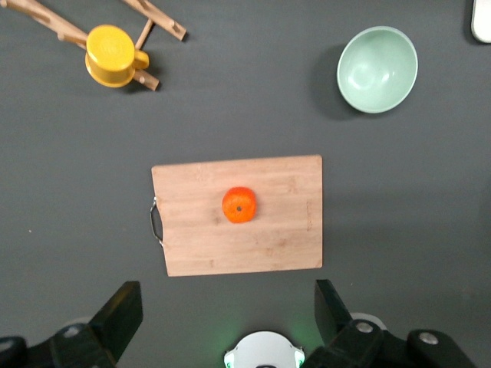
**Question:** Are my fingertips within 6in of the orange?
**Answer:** No

